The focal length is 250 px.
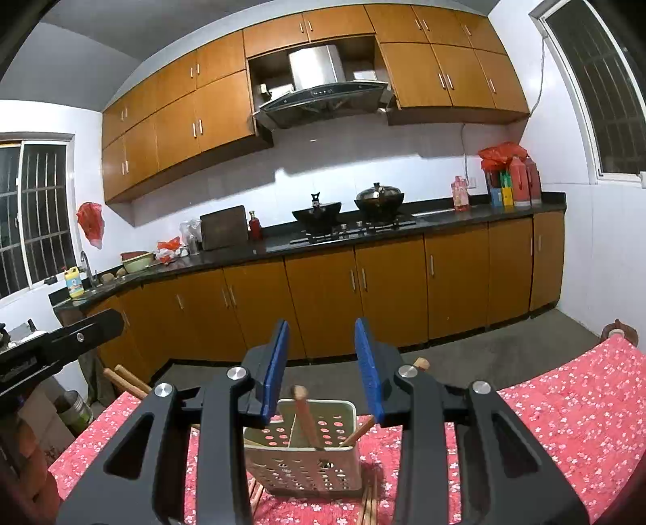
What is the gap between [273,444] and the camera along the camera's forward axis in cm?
23.7

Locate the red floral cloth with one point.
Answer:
(565, 411)

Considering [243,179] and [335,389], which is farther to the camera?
[243,179]

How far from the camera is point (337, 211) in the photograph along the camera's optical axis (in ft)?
4.866

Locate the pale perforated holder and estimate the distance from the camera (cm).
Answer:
(303, 452), 16.7 cm

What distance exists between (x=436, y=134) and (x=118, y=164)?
262.2 cm

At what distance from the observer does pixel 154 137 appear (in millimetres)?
1404

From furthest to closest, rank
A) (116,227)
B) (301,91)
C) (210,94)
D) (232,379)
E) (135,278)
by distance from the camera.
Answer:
(116,227) → (135,278) → (210,94) → (301,91) → (232,379)

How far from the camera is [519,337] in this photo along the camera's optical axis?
1.148m

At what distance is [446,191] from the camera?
165.9cm

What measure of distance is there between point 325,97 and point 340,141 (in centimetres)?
45.8

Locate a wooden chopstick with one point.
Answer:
(305,416)

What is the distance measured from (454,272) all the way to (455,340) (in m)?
0.470

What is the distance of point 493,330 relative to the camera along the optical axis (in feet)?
4.331

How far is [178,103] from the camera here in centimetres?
132.8

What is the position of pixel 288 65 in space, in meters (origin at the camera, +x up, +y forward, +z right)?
(1.472, 1.420, -0.257)

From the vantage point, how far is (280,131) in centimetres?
168.3

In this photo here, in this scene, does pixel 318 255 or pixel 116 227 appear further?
pixel 116 227

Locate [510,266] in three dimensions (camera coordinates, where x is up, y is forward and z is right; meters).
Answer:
(-0.026, 1.199, 1.143)

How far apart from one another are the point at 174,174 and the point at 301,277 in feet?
4.470
